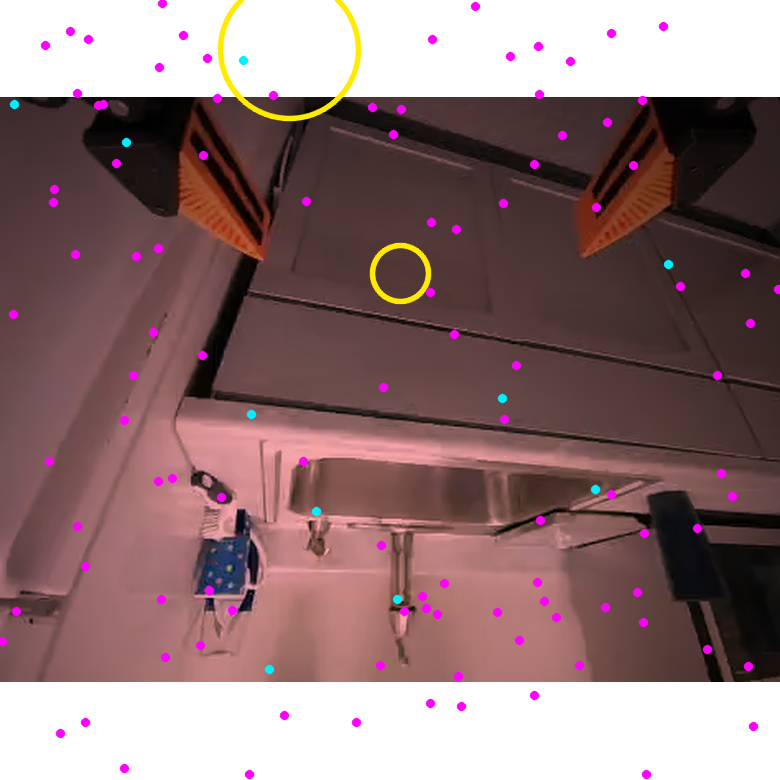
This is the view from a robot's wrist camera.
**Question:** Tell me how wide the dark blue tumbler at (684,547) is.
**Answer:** around 80 millimeters

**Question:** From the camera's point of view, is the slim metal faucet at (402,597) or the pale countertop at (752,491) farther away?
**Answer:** the slim metal faucet

